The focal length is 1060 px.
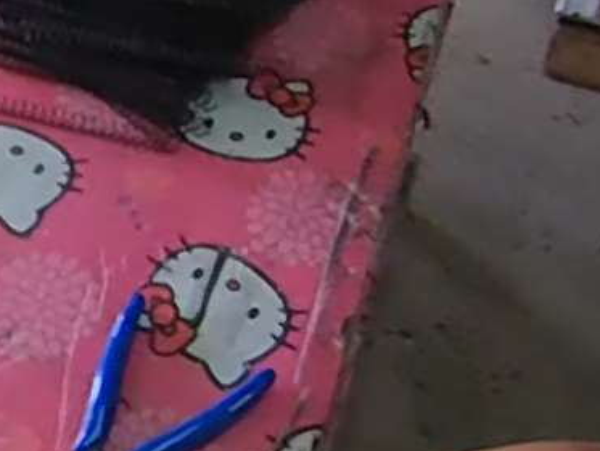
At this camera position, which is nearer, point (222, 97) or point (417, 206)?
point (222, 97)

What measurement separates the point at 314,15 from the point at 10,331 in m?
0.297

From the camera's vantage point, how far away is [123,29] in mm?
649

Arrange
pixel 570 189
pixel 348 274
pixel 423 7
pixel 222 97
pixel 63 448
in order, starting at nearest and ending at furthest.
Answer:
pixel 63 448 → pixel 348 274 → pixel 222 97 → pixel 423 7 → pixel 570 189

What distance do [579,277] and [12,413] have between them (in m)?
1.252

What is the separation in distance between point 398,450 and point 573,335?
13.01 inches

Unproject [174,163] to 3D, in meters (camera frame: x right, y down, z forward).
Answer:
(-0.073, -0.036, 0.616)

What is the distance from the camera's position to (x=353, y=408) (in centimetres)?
144.2

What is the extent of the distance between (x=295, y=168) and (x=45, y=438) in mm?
220

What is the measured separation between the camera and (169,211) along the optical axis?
1.944 ft

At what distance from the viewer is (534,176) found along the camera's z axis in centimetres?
172.0

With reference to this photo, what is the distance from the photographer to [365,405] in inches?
57.12

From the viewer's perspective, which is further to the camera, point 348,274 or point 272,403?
point 348,274

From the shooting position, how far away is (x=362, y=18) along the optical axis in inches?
27.72

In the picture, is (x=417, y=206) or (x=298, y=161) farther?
(x=417, y=206)

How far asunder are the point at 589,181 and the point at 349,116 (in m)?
1.161

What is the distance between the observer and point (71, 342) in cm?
53.7

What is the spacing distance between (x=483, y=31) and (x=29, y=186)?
143.6 cm

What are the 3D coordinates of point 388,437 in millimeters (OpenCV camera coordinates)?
(119, 286, 1435)

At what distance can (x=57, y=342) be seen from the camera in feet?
1.759

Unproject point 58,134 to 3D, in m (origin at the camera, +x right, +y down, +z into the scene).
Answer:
(-0.144, -0.054, 0.622)

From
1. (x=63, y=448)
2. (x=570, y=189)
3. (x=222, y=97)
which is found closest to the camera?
(x=63, y=448)

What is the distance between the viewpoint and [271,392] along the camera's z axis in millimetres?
530
